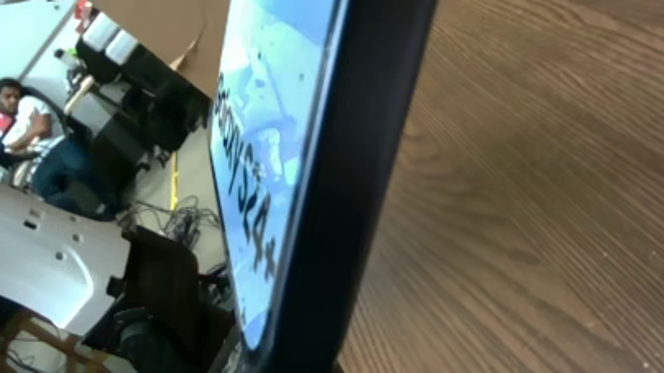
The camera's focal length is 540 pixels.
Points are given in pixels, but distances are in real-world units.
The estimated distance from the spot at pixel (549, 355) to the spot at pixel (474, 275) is 7 cm.
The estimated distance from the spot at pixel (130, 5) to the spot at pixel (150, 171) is 334 cm.
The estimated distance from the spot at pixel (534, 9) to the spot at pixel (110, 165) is 396 cm.
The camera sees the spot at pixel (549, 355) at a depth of 31 cm.
